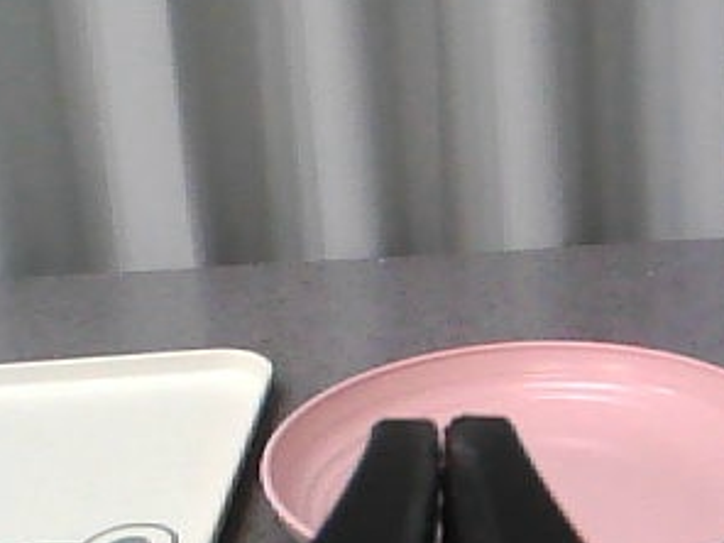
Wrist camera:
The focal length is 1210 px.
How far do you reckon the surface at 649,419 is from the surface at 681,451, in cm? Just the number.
2.9
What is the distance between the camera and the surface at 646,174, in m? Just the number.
0.817
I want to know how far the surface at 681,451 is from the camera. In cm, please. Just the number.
46.5
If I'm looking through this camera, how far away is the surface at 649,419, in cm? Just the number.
49.2
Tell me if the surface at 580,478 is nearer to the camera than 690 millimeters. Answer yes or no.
Yes
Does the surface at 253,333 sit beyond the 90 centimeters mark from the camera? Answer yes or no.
No
